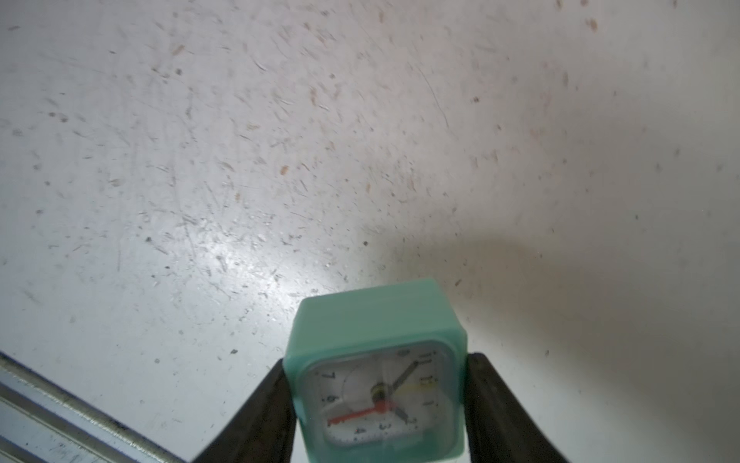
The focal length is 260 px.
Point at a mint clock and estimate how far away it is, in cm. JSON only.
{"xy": [376, 354], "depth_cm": 7.8}
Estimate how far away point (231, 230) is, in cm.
16.7
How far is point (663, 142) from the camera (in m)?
0.178
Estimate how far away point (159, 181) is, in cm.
16.3
